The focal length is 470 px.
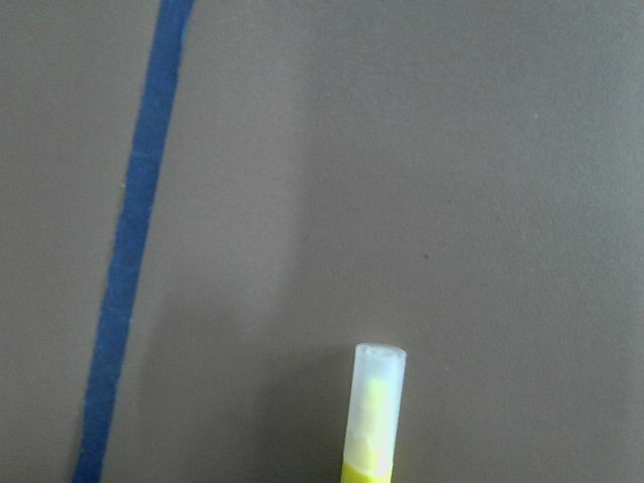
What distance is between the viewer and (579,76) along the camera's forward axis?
0.147 m

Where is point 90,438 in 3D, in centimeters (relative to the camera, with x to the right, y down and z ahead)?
(-7.6, 6.5, 15.2)

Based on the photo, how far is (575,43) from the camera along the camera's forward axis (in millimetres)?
147

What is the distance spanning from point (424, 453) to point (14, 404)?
13.5 centimetres

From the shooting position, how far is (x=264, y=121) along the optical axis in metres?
0.147

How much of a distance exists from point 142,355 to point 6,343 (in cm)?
4.4

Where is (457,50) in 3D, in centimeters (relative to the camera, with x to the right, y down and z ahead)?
(4.2, -5.9, 14.6)

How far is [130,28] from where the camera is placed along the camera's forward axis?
14.4 centimetres

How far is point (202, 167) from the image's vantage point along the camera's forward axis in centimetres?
14.7

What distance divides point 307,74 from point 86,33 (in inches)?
2.75

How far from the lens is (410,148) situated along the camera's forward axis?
0.485 feet

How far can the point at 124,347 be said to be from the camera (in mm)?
150

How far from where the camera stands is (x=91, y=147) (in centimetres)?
14.6

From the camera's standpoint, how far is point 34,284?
0.149m

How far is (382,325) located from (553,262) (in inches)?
2.32

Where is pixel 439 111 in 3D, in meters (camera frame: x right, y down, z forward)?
(0.037, -0.041, 0.147)

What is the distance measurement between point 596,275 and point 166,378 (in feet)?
0.471

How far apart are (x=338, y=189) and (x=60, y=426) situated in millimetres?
119
